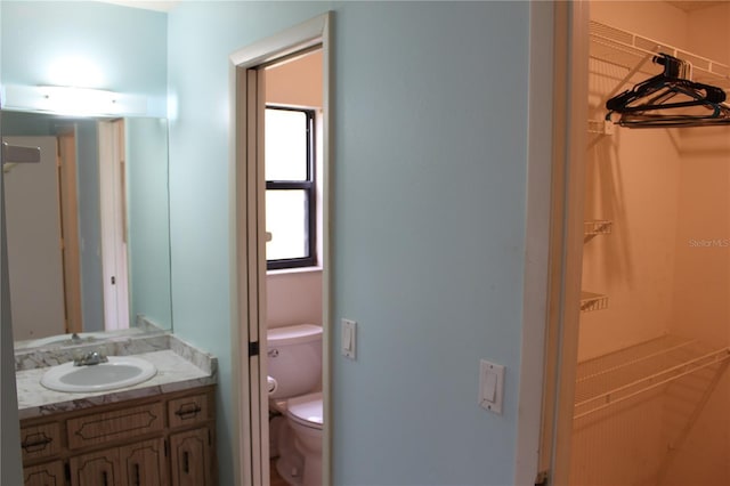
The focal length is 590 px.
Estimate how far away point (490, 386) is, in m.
1.288
